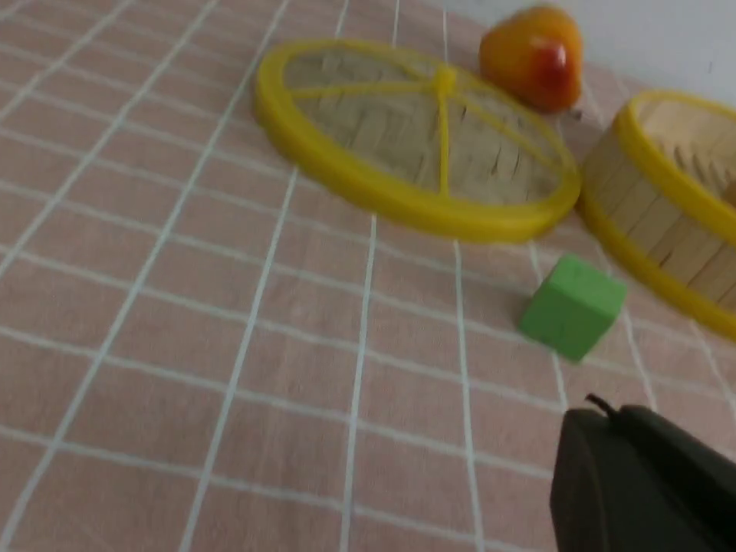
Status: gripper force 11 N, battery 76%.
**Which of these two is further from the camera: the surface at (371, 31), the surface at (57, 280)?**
The surface at (371, 31)

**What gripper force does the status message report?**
The reported gripper force is 11 N.

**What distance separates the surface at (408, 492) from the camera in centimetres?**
24.7 centimetres

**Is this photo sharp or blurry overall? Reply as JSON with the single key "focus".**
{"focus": "blurry"}

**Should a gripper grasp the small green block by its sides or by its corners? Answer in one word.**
Sides

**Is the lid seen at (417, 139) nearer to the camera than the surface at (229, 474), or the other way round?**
The surface at (229, 474)

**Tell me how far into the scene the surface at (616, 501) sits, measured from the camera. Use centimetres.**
9.1 centimetres

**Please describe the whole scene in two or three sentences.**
A pinkish-brown surface with a grid of pale lines holds a small green block, a round yellow-rimmed lid-like object and a basket-like container with a yellow rim. Behind the round object is a rounded orange and red item that looks like a fruit. Part of a dark gripper shows in the lower right corner.

